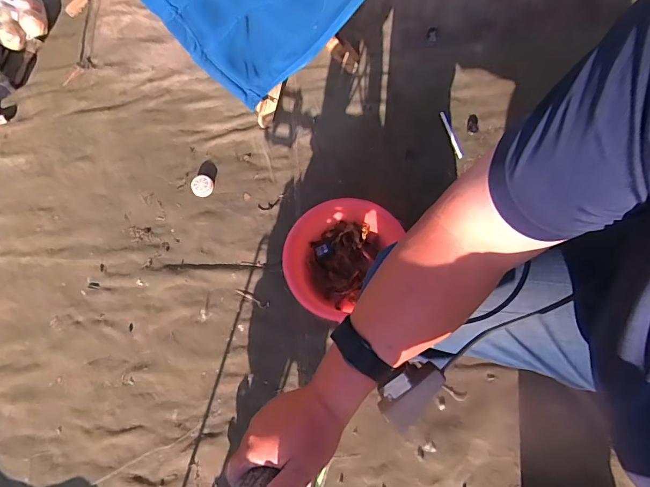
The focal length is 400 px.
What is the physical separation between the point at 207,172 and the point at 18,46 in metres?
0.663

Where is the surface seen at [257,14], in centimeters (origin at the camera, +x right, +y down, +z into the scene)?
(-10.5, -35.6, 62.4)

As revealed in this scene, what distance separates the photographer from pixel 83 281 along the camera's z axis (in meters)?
0.951

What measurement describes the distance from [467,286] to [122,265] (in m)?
0.856

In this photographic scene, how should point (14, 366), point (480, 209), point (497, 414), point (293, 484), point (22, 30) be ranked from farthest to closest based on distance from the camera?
point (22, 30), point (14, 366), point (497, 414), point (293, 484), point (480, 209)

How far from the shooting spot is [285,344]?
2.901 feet

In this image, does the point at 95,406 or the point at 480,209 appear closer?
the point at 480,209

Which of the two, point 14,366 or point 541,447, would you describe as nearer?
point 541,447

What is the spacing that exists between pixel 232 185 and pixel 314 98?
316mm

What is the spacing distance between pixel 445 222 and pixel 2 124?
1.255 metres

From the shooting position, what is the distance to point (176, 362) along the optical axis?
888 mm

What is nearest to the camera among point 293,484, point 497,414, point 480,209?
point 480,209

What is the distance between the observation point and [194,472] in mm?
829

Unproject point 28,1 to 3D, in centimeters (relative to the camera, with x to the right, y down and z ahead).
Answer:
(-85.7, -70.1, 116.5)

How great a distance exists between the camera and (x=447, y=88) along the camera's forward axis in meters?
1.017

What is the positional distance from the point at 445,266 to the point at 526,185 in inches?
3.99

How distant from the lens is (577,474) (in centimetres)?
76.8

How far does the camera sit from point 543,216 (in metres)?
0.266

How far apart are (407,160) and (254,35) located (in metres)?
0.494

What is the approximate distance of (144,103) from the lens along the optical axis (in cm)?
109.1

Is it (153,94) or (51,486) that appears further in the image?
(153,94)

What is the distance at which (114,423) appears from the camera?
85.9 cm

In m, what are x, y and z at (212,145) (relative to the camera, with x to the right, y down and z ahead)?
(-0.294, -0.257, 1.052)
